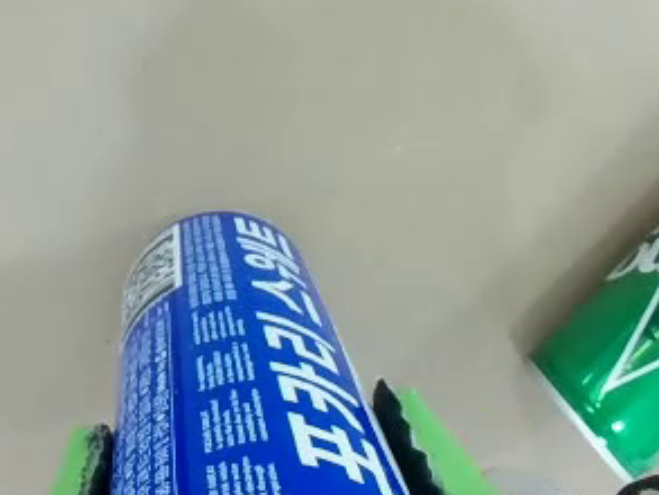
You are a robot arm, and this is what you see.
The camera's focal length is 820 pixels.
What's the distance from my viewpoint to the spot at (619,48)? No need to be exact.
around 23 cm
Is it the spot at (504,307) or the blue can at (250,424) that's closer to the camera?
the blue can at (250,424)
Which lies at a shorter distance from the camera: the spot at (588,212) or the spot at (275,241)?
the spot at (275,241)
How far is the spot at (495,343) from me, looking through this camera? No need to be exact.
around 25 cm
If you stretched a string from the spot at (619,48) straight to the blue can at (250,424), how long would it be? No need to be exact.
around 17 cm
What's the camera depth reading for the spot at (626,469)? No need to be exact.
around 22 cm
